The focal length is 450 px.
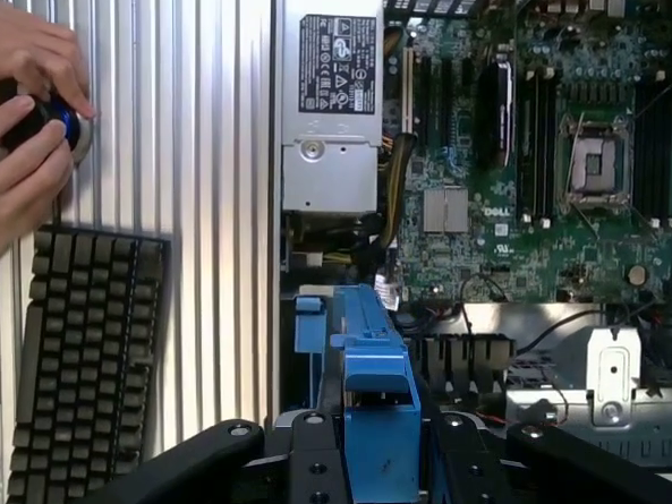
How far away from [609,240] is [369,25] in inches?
13.38

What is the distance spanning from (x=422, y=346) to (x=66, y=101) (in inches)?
16.00

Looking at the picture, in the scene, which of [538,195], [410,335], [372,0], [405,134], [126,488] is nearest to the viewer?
[126,488]

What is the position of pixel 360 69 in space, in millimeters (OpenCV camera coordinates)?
(17, -121, 294)

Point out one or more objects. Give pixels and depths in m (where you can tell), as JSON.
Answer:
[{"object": "keyboard", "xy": [85, 358], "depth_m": 0.427}, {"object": "board", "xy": [521, 143]}]

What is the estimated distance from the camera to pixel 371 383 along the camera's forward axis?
12.2 centimetres

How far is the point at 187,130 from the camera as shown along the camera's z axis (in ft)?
1.51

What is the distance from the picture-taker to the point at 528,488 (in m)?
0.10

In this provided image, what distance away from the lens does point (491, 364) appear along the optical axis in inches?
15.00

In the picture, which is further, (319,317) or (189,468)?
(319,317)

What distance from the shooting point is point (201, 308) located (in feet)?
1.54

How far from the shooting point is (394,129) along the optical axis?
0.44 m

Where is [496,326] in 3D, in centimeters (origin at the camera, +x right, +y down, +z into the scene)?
(17.0, 7.9, 46.9)

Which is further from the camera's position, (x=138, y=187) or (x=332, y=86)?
(x=138, y=187)

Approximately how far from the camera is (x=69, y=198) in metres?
0.45

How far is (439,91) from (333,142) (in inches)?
7.98

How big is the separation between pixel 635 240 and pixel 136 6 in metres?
0.57

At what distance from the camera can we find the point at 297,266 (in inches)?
12.82
